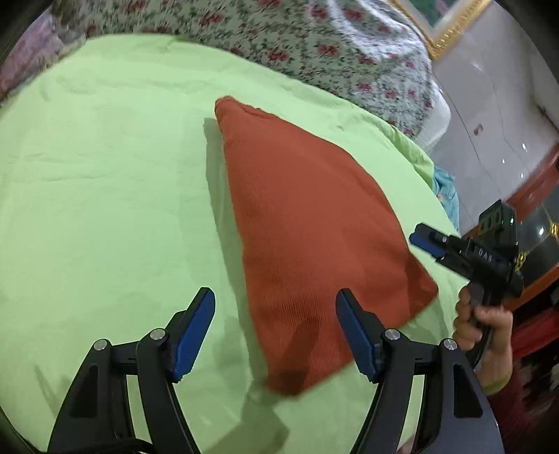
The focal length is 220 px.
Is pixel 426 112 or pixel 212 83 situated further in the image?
pixel 426 112

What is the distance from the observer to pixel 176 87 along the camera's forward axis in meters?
0.258

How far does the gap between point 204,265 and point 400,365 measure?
15.6 centimetres

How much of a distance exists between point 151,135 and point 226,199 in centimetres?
12.6

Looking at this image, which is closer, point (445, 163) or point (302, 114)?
point (302, 114)

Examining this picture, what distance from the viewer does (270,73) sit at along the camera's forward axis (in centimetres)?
39.7

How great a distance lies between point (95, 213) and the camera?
13.6 centimetres

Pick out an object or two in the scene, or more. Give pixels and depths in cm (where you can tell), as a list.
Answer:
- light green sheet [105,196]: 14.7 cm
- rust-orange knitted garment [307,222]
- pale floor [489,115]

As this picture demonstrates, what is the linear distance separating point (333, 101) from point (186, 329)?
0.614 m

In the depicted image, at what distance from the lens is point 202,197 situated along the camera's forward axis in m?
0.200

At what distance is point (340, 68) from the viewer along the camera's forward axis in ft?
1.427

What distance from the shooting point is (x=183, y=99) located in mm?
258

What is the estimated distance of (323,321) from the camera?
0.151m

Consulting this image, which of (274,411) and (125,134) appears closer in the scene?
(274,411)

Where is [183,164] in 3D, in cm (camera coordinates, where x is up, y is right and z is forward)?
(7.4, -10.1, 20.7)

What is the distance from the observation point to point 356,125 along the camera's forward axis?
0.529 metres

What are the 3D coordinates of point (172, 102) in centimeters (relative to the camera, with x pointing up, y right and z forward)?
(19.2, -15.5, 24.3)

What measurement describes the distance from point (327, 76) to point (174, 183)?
516 millimetres
